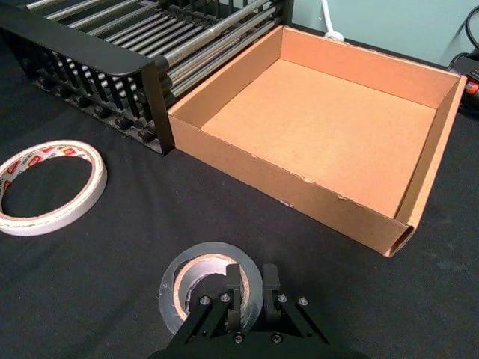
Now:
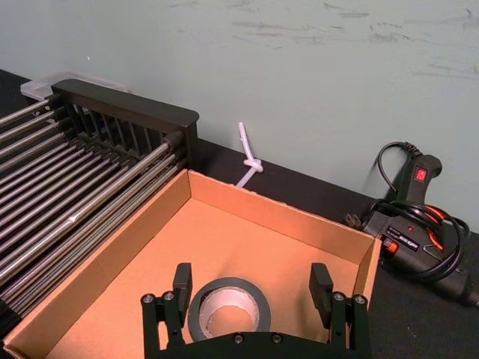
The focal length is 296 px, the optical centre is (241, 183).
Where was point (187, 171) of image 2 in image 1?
[282, 27]
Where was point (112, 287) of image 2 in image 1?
[225, 110]
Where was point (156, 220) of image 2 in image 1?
[256, 65]
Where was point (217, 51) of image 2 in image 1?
out of view
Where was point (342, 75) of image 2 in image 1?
out of view
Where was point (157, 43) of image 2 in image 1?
out of view
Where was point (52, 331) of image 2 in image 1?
[191, 124]
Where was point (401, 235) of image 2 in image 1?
out of view
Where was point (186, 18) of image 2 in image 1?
out of view
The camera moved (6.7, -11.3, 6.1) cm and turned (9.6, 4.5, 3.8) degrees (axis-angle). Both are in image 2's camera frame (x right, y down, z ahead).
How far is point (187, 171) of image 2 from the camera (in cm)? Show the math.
Same point in image 1: (282, 27)
Lens distortion: small
With the camera's turn undone = (282, 27) rotated by (-9.6, -4.5, -3.8) degrees = (248, 85)
Parallax in y = 85 - 171 = -86 px
Pixels from centre = 85 - 183 = -98 px
Depth = (focal length * move down - pixels from centre * move ahead) / parallax = (296 * (-11.3) - (-98) * 6.1) / (-86) = (-3344.8 - (-597.8)) / (-86) = -2747 / (-86) = 31.9 cm
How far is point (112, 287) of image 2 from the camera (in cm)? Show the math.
Same point in image 1: (225, 110)
Lens distortion: small
With the camera's turn undone = (225, 110) rotated by (-9.6, -4.5, -3.8) degrees = (199, 163)
Parallax in y = 163 - 287 = -124 px
Pixels from centre = 163 - 183 = -20 px
Depth = (focal length * move down - pixels from centre * move ahead) / parallax = (296 * (-11.3) - (-20) * 6.1) / (-124) = (-3344.8 - (-122)) / (-124) = -3222.8 / (-124) = 26.0 cm
